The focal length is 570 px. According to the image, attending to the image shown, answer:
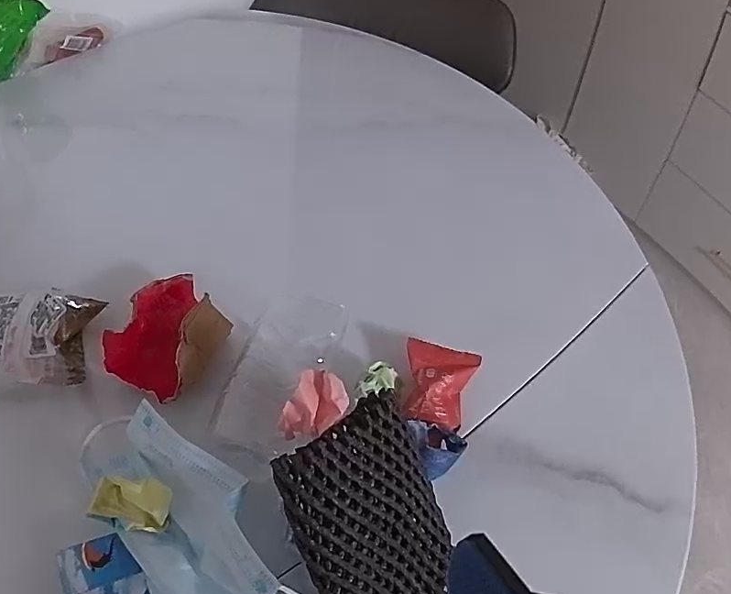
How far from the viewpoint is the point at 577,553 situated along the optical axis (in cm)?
38.2

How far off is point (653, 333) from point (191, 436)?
48.8 cm

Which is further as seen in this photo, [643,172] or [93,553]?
[643,172]

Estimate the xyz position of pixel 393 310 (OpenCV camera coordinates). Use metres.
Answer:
(0.025, 0.011, 0.504)

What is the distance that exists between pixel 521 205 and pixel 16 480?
0.600m

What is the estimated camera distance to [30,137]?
62.1 centimetres

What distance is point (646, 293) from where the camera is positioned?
0.601 meters

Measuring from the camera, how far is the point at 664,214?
1988mm

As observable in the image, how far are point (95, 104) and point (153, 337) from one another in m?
0.462

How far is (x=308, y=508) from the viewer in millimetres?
287

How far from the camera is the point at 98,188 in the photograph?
560 mm

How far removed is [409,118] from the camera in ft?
2.459

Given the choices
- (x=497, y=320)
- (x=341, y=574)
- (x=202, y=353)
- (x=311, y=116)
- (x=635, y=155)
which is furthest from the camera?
(x=635, y=155)

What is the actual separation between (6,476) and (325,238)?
1.190 ft

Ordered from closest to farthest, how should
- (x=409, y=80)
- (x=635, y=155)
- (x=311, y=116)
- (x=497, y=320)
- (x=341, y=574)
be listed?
(x=341, y=574) < (x=497, y=320) < (x=311, y=116) < (x=409, y=80) < (x=635, y=155)

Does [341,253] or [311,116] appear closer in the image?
[341,253]

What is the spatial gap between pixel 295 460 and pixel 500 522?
187mm

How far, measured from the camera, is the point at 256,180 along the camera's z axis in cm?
60.0

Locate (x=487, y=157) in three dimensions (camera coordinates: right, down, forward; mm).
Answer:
(167, -186, 717)

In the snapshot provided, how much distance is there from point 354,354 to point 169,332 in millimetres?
152

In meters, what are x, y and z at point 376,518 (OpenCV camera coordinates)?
(0.010, 0.127, 0.310)

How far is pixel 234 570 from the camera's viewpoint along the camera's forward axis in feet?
0.975

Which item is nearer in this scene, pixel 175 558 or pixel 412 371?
pixel 175 558
